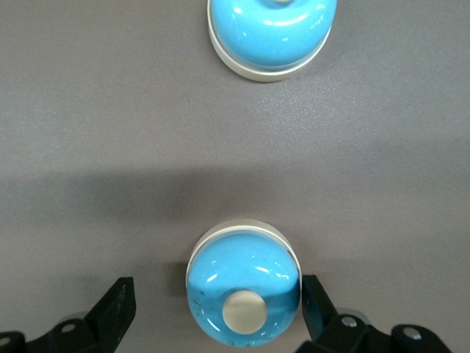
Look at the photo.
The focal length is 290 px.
[request] left or right for the light-blue bell at x=265, y=40
[reply] From what I can see, right.
